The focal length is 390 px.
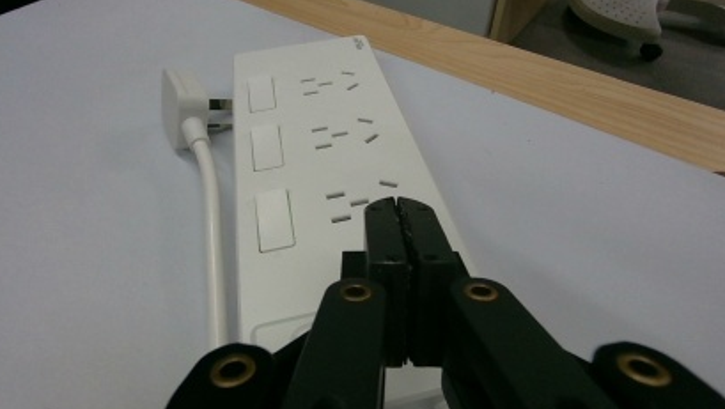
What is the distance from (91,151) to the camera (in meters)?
0.224

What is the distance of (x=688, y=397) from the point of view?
5.0 centimetres

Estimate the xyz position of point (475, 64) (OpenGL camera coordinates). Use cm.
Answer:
(8.9, 11.0, -30.3)

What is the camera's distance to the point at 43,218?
19.3 cm

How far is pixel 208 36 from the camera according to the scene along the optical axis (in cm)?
30.5

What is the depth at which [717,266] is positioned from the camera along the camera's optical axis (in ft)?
0.534

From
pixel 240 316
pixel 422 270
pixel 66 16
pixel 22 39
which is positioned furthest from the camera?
pixel 66 16

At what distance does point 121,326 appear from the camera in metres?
0.155

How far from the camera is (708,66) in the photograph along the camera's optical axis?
4.361 feet

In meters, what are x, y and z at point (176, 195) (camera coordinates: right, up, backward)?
(-0.096, 0.005, -0.199)

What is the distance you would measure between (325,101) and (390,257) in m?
0.144

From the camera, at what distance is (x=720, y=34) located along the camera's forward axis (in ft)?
4.759

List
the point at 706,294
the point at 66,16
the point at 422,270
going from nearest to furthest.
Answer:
1. the point at 422,270
2. the point at 706,294
3. the point at 66,16

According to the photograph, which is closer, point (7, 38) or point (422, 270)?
point (422, 270)

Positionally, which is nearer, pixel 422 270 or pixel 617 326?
pixel 422 270

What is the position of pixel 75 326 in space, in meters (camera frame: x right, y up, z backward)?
(-0.117, -0.050, -0.156)

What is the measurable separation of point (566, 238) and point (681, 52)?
1.719m

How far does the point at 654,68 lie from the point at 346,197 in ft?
5.353

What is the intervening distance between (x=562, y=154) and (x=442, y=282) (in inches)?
6.64

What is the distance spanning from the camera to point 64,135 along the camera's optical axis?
0.770 ft

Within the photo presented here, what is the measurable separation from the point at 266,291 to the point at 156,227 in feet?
0.282

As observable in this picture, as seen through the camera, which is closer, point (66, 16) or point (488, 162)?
point (488, 162)

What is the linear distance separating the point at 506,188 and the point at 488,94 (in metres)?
0.078
